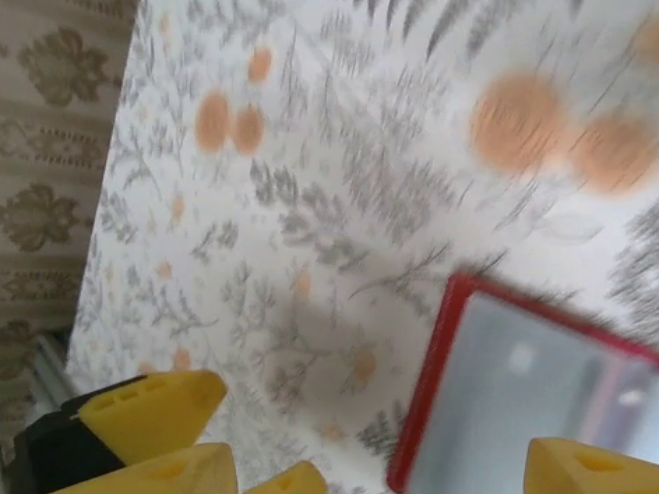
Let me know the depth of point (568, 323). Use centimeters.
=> 19.1
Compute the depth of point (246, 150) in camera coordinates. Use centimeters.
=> 33.8
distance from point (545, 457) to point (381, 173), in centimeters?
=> 19.2
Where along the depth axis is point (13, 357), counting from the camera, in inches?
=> 22.5
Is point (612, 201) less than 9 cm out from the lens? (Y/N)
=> N
